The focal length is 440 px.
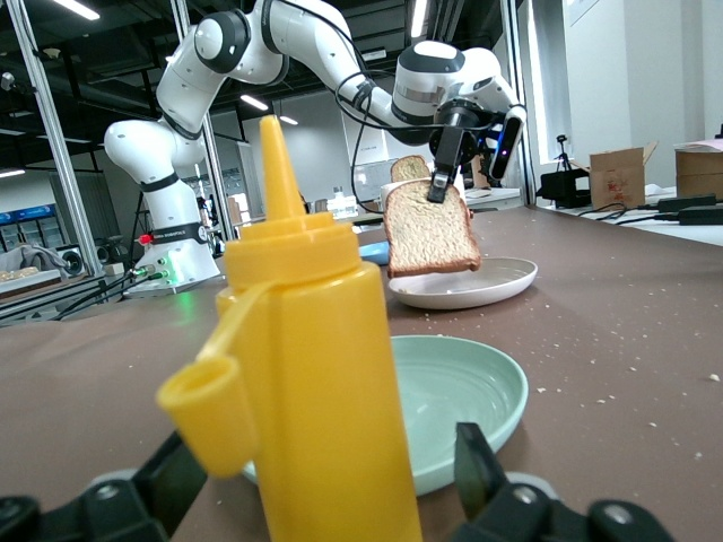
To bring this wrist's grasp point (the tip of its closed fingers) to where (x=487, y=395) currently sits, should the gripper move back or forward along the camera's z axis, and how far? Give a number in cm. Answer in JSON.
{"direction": "forward", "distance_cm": 12.9}

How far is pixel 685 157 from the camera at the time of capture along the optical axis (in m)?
1.110

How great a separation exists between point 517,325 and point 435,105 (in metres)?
0.360

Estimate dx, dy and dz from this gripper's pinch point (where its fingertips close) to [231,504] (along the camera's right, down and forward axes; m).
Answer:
(-0.064, 0.070, 0.079)

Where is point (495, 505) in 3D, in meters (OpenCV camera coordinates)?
(0.030, 0.054, 0.101)

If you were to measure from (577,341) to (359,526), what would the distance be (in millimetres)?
318

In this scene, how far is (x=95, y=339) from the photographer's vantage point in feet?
2.232

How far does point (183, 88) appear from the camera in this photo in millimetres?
962

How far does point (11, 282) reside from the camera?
163.0cm

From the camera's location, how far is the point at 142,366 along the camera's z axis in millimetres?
510

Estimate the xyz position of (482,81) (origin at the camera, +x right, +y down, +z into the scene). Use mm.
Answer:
(157, -254, 578)

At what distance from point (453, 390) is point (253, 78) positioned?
2.577 ft

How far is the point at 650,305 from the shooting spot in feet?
1.427

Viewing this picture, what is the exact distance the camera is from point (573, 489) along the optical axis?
0.210 meters

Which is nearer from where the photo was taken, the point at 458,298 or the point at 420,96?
the point at 458,298

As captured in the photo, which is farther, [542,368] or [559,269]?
[559,269]

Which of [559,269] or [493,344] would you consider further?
[559,269]

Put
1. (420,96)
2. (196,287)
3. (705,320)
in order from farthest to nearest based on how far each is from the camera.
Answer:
(196,287)
(420,96)
(705,320)

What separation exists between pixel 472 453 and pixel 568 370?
23.8 cm

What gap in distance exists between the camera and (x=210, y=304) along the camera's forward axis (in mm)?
810

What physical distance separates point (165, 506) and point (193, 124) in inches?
42.10

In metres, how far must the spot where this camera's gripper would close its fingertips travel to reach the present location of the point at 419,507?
0.085

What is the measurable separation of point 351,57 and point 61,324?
0.736 m

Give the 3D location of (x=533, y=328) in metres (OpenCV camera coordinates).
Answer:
(0.165, 0.054, 0.425)

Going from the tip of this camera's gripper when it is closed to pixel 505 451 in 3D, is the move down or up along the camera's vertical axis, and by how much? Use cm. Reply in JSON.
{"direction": "down", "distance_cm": 4.2}

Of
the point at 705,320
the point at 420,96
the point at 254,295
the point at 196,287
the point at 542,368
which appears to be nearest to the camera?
the point at 254,295

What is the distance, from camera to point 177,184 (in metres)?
1.040
